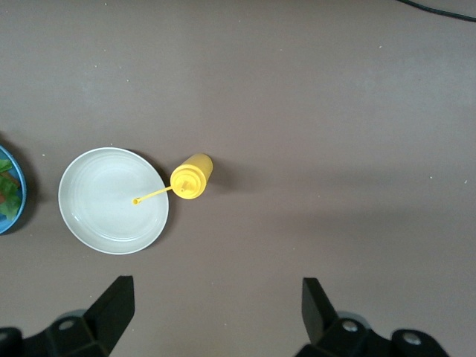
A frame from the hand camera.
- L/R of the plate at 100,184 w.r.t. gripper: left
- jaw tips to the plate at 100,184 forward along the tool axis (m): 0.364
